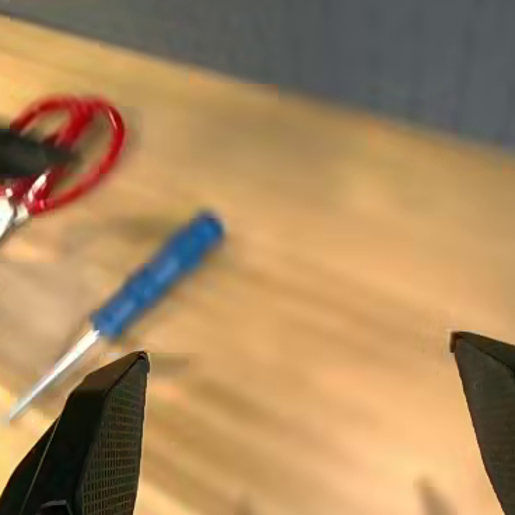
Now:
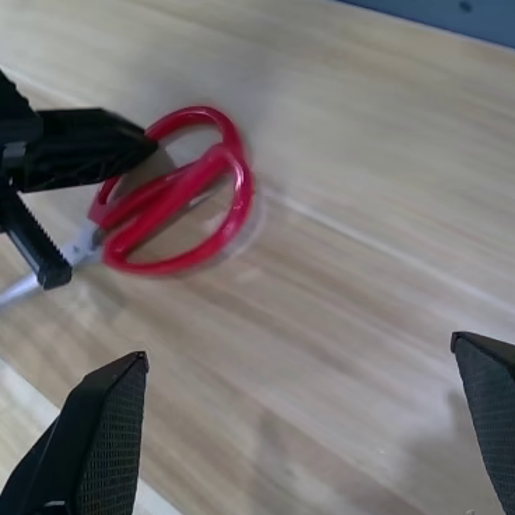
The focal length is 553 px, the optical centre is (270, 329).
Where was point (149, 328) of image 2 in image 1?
[25, 284]
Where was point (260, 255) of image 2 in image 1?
[122, 232]
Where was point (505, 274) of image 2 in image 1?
[295, 243]
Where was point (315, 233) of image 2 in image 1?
[165, 216]
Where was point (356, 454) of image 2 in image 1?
[183, 366]
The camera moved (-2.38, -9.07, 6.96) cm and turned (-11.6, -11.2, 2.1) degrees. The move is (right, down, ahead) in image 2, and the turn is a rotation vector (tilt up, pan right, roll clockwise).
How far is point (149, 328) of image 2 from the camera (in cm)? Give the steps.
Same point in image 1: (25, 284)
Lens distortion: small
Without the rotation = (25, 284) rotated by (11.6, 11.2, -2.1) degrees = (136, 181)
Parallax in y = 181 - 328 = -147 px
Pixels from centre = 181 - 329 = -148 px
Depth = (focal length * move down - pixels from centre * move ahead) / parallax = (553 * (-9.07) - (-148) * 6.96) / (-147) = (-5015.71 - (-1030.08)) / (-147) = -3985.63 / (-147) = 27.1 cm
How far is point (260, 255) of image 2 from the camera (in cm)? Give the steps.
Same point in image 1: (122, 232)
Lens distortion: small
Without the rotation = (122, 232) rotated by (11.6, 11.2, -2.1) degrees = (223, 120)
Parallax in y = 120 - 255 = -135 px
Pixels from centre = 120 - 329 = -209 px
Depth = (focal length * move down - pixels from centre * move ahead) / parallax = (553 * (-9.07) - (-209) * 6.96) / (-135) = (-5015.71 - (-1454.64)) / (-135) = -3561.07 / (-135) = 26.4 cm
